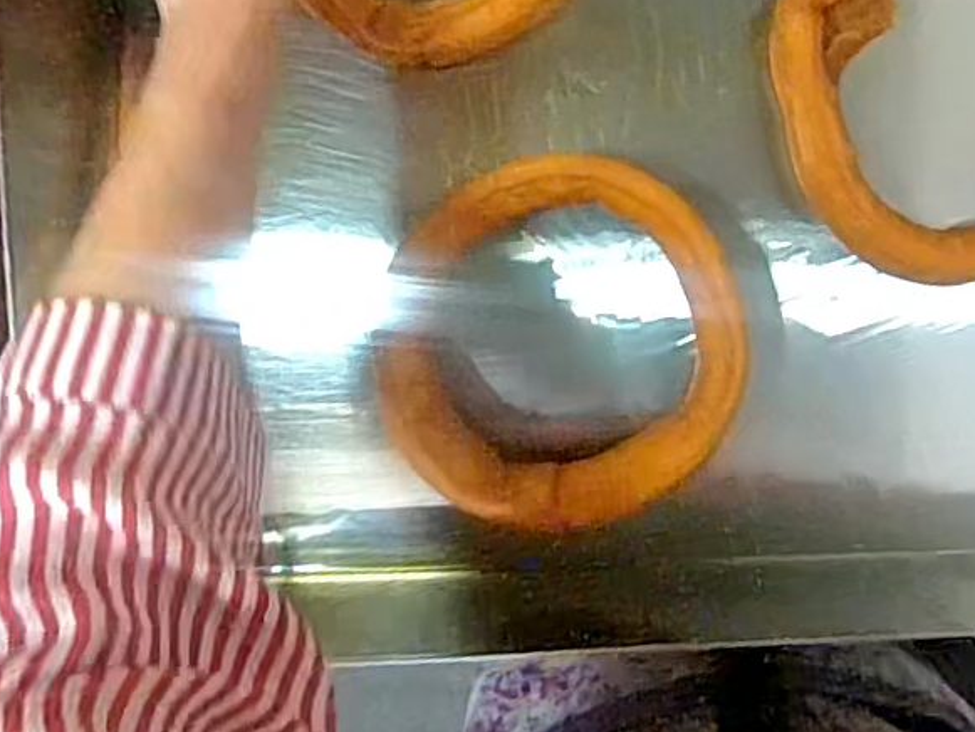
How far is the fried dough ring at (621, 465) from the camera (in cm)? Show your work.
Edges: (562, 153), (562, 533)
True size ≈ 17.8 cm
Size in pixels = 533 − 153 = 380 px
Focal length ≈ 940 px
Depth = focal length × true size ÷ size in pixels = 940 × 17.8 ÷ 380 = 44.0 cm
